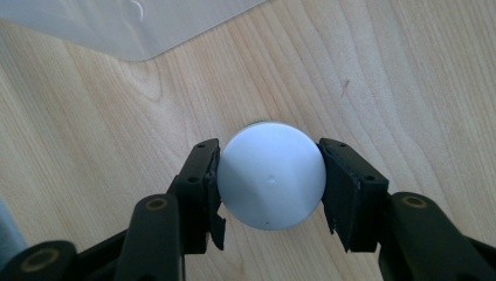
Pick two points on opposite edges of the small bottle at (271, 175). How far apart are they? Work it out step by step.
True size ≈ 3.9 cm
Opposite edges: (271, 122), (271, 230)
Apparent size = 230 - 122 = 108 px
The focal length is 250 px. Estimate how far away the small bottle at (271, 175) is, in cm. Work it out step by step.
Depth = focal length * true size / apparent size = 250 * 3.9 / 108 = 9.0 cm
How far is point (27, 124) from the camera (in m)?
0.152
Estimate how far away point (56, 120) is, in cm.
15.1
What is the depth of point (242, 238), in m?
0.155
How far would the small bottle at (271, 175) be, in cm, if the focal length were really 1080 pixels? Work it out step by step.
Depth = focal length * true size / apparent size = 1080 * 3.9 / 108 = 39.0 cm
